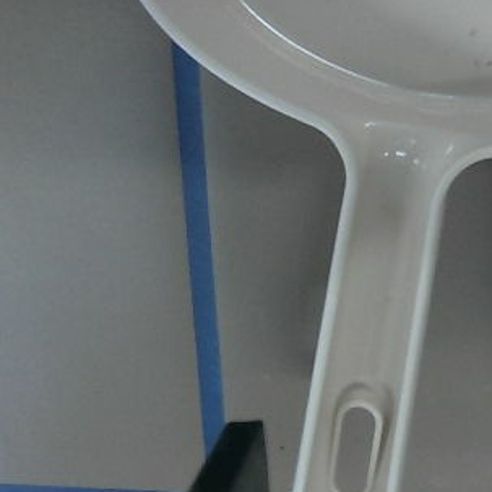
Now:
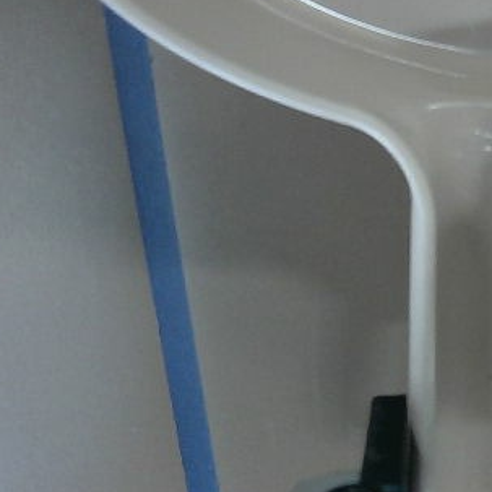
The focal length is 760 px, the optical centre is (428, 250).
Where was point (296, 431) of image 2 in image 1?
[279, 319]
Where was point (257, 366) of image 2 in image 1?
[254, 266]
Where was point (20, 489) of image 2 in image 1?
[74, 349]
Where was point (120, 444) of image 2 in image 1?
[150, 319]
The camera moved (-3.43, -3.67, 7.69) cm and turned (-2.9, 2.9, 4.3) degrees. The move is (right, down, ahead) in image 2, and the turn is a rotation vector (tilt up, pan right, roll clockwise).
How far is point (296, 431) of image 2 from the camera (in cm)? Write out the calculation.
Match in image 1: (279, 319)
Lens distortion: small
Without the rotation = (279, 319) rotated by (2.9, -2.9, -4.3) degrees = (243, 293)
Parallax in y = 293 − 431 = -138 px
Pixels from centre = 293 − 250 = 43 px
Depth = (focal length × move down − pixels from centre × move ahead) ÷ parallax = (760 × (-3.67) − 43 × 7.69) ÷ (-138) = (-2789.2 − 330.67) ÷ (-138) = -3119.87 ÷ (-138) = 22.6 cm
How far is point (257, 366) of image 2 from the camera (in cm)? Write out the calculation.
Match in image 1: (254, 266)
Lens distortion: small
Without the rotation = (254, 266) rotated by (2.9, -2.9, -4.3) degrees = (213, 242)
Parallax in y = 242 − 366 = -124 px
Pixels from centre = 242 − 250 = -8 px
Depth = (focal length × move down − pixels from centre × move ahead) ÷ parallax = (760 × (-3.67) − (-8) × 7.69) ÷ (-124) = (-2789.2 − (-61.52)) ÷ (-124) = -2727.68 ÷ (-124) = 22.0 cm
